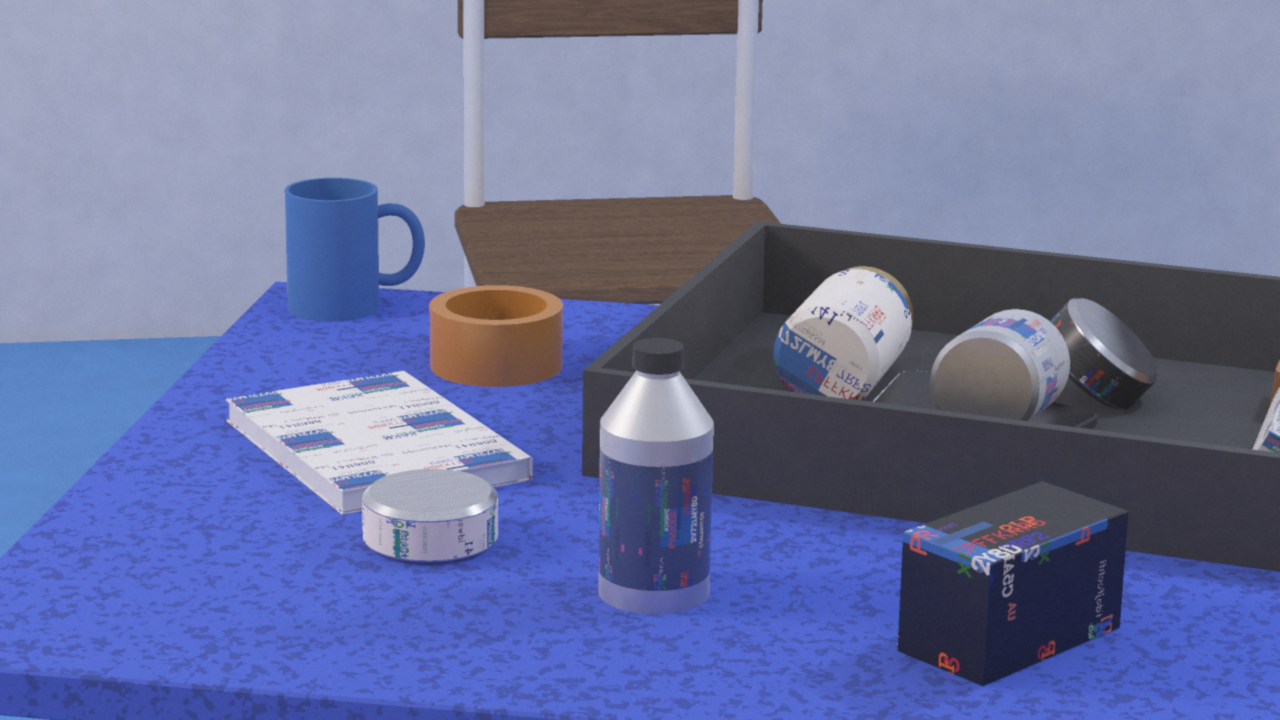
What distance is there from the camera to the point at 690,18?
390.8cm

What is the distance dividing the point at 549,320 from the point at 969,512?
0.522m

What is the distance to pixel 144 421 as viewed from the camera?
2.002 metres

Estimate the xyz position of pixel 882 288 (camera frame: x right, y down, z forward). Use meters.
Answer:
(0.177, -0.052, 2.074)

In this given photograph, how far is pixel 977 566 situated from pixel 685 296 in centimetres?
52.3

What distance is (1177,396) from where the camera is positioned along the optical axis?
207.9 cm

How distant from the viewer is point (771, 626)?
167.8 centimetres

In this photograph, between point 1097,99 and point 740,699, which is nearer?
point 740,699

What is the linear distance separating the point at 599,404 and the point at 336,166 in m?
2.965

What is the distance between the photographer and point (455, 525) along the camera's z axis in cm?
175.1

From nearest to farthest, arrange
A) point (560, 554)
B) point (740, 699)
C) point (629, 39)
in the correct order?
1. point (740, 699)
2. point (560, 554)
3. point (629, 39)

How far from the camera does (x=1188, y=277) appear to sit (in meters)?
2.137

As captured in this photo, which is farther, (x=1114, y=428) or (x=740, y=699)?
(x=1114, y=428)

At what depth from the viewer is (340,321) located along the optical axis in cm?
223.0

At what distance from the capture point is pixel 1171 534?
5.861ft

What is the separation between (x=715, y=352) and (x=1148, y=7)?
9.751 ft

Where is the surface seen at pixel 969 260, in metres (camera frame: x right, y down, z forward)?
(0.254, -0.077, 2.190)

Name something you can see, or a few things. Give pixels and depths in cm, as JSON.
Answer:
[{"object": "can", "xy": [430, 516], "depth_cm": 174.7}, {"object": "mug", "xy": [340, 248], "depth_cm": 221.2}]
